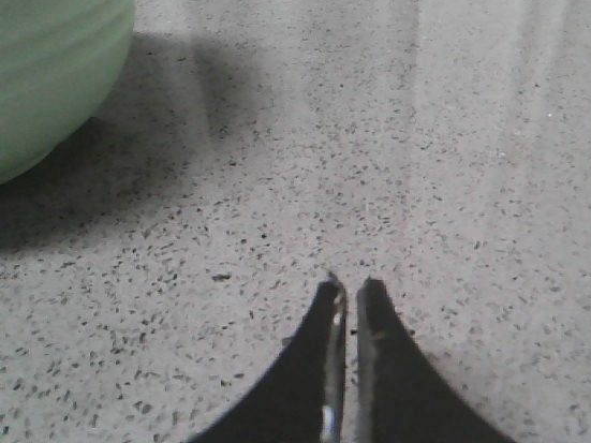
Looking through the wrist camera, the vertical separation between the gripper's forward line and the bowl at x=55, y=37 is 53 mm up.
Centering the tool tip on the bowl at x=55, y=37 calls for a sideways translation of 93 mm to the left.
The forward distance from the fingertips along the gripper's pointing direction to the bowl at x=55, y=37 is 77 mm.
